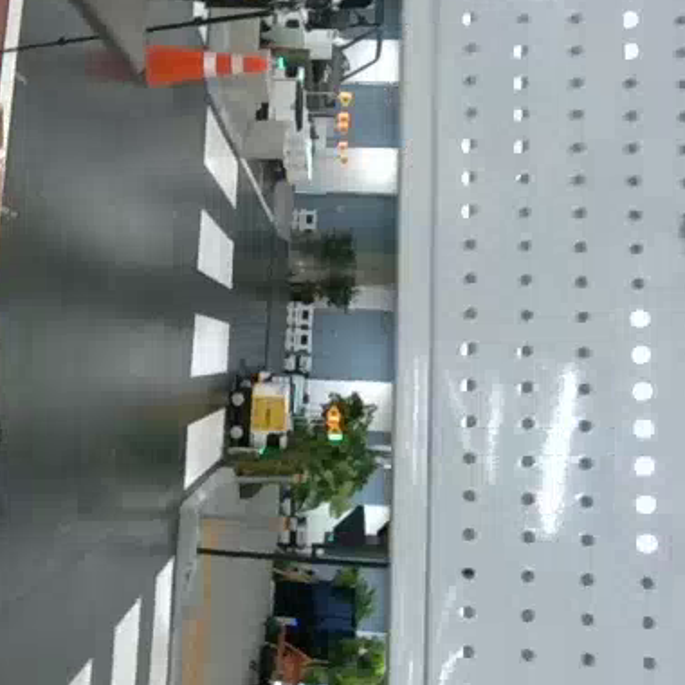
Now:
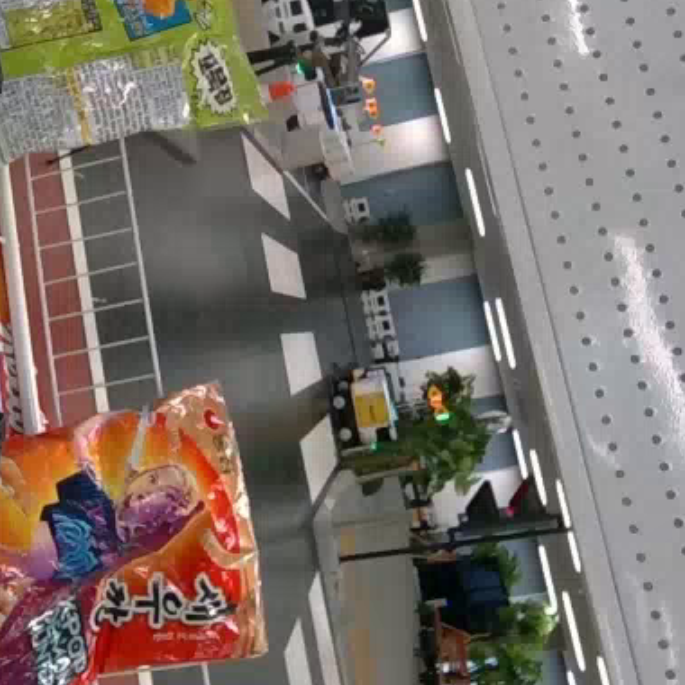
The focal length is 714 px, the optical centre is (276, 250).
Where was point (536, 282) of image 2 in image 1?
[426, 62]
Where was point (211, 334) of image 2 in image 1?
[123, 291]
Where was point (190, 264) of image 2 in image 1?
[119, 214]
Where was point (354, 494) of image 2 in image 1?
[229, 493]
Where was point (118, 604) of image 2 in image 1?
out of view
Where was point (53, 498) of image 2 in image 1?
out of view
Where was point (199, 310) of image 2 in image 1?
[116, 263]
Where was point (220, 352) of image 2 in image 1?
[127, 312]
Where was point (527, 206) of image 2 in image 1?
out of view
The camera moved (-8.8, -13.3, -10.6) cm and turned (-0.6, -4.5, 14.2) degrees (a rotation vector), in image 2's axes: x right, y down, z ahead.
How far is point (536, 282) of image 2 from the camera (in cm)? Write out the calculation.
Match in image 1: (426, 62)
Lens distortion: small
Corrected for the turn = (426, 62) rotated by (0.6, 4.5, -14.2) degrees = (432, 12)
Disparity in y = 12 - 282 = -270 px
Pixels from centre = 12 - 250 = -238 px
Depth = (focal length × move down - pixels from centre × move ahead) / disparity = (714 × (-13.3) - (-238) × (-10.6)) / (-270) = (-9496.2 - 2522.8) / (-270) = -12019 / (-270) = 44.5 cm
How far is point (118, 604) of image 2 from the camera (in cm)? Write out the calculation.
Match in image 1: out of view, so can't triangulate
Depth by eye ≈ 40.0 cm
